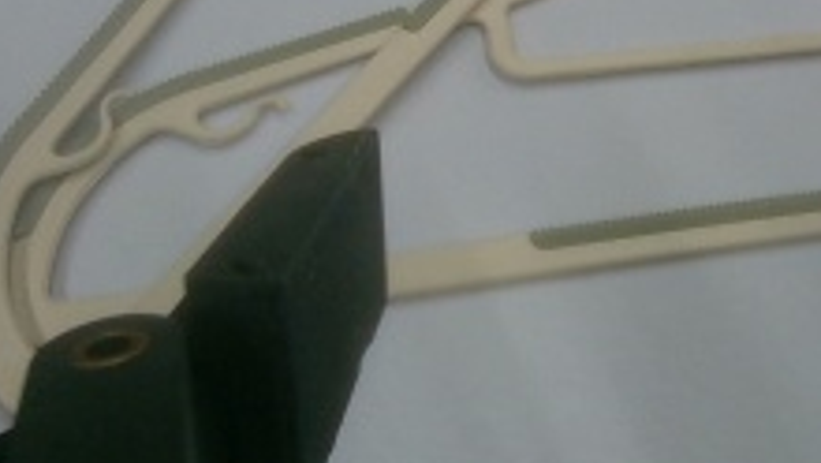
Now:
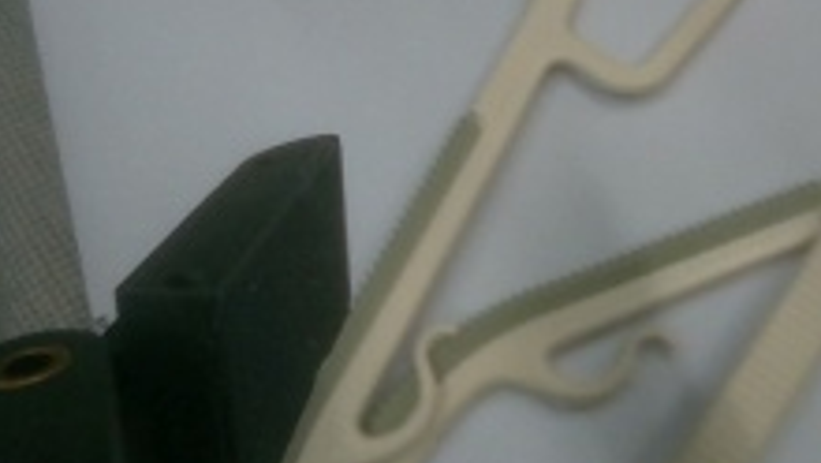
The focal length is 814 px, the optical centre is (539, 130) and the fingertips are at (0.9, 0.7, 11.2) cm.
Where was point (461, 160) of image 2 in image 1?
out of view
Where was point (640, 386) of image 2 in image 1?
[259, 133]
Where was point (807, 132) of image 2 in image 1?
out of view
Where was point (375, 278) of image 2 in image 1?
[77, 58]
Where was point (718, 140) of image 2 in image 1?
out of view
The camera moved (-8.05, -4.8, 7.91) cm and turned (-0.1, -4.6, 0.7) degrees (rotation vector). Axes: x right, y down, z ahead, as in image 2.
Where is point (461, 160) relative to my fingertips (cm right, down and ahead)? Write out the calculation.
Same point in image 1: out of view, so can't triangulate
Depth ≈ 17.4 cm
Right of the camera = (x − centre x) × depth / focal length = (461 − 539) × 17.4 / 814 = -1.7 cm
Down from the camera = (y − centre y) × depth / focal length = (160 − 130) × 17.4 / 814 = 0.6 cm
Offset = (right, down, depth) − fingertips = (-1.7, 0.6, 17.4) − (0.9, 0.7, 11.2) = (-2.6, -0.1, 6.2) cm
Would closing now pinch that exact spot? no
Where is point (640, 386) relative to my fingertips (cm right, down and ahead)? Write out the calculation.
Same point in image 1: (259, 133)
Lens distortion: small
With the camera's turn undone = (259, 133) rotated by (0.1, 4.6, -0.7) degrees = (330, 134)
Disparity in x = 330 − 640 = -310 px
Pixels from centre = 330 − 539 = -209 px
Depth = (focal length × move right − pixels from centre × move ahead) / disparity = (814 × (-8.05) − (-209) × 7.91) / (-310) = (-6552.7 − (-1653.19)) / (-310) = -4899.51 / (-310) = 15.8 cm
Right of the camera = (x − centre x) × depth / focal length = (640 − 539) × 15.8 / 814 = 2.0 cm
Down from the camera = (y − centre y) × depth / focal length = (386 − 130) × 15.8 / 814 = 5.0 cm
Offset = (right, down, depth) − fingertips = (2.0, 5.0, 15.8) − (0.9, 0.7, 11.2) = (1.1, 4.3, 4.6) cm
Would closing now pinch that exact spot? no
